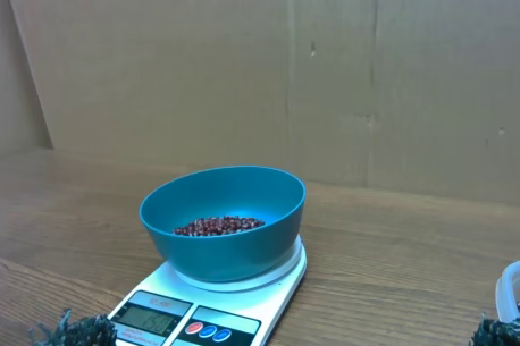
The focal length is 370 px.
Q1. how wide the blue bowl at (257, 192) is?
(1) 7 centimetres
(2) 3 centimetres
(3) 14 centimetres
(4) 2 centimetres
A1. (3)

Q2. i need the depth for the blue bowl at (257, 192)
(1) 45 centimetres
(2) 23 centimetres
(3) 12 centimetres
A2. (1)

